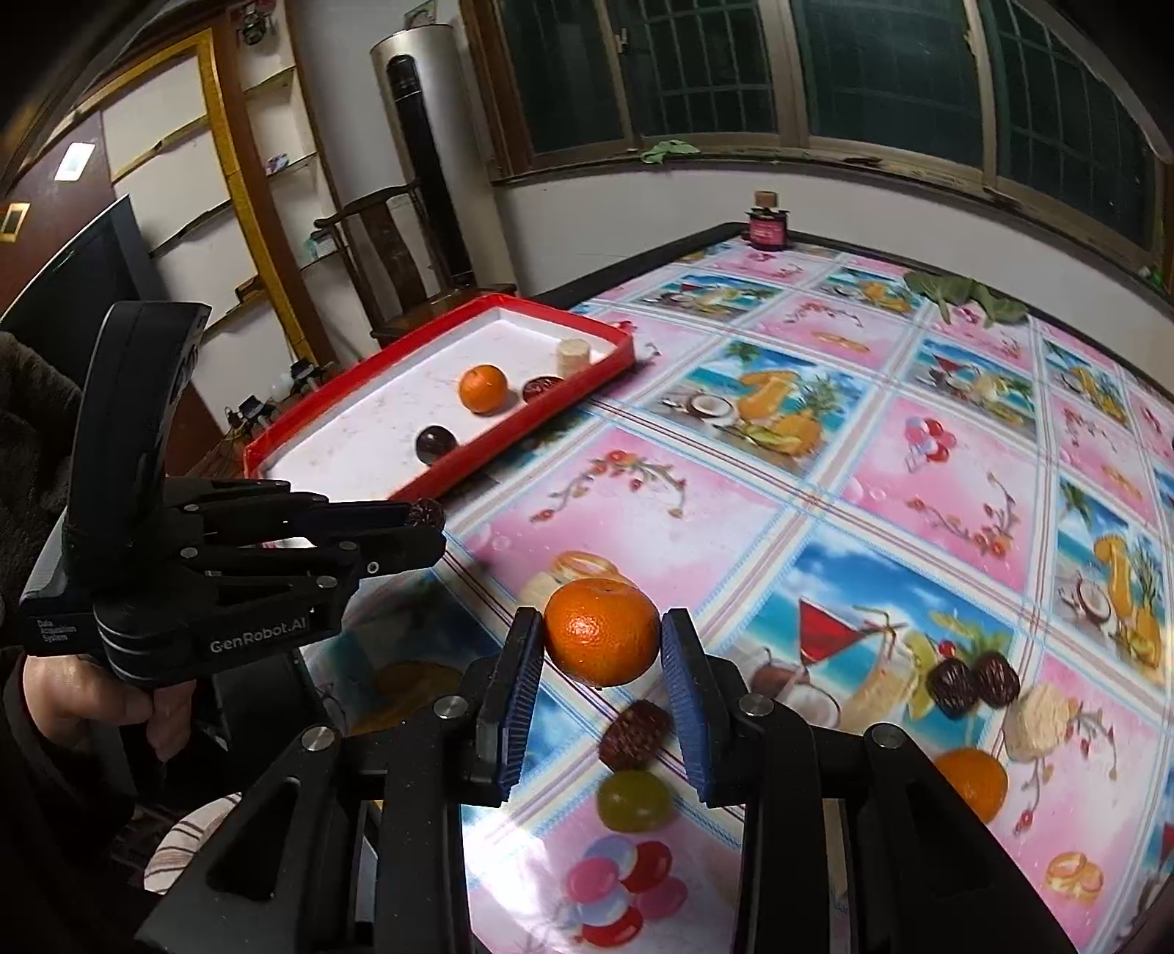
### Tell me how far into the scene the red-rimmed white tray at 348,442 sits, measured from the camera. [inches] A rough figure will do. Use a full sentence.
In camera coordinates, the red-rimmed white tray at 348,442 has a depth of 13in.

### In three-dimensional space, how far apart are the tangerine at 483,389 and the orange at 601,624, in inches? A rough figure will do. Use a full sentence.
Going straight from the tangerine at 483,389 to the orange at 601,624 covers 9in.

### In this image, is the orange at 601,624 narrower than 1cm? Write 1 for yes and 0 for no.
0

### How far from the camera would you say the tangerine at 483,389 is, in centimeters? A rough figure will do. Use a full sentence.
The depth of the tangerine at 483,389 is 31cm.

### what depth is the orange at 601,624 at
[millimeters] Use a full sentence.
From the lens, the orange at 601,624 is about 113mm away.

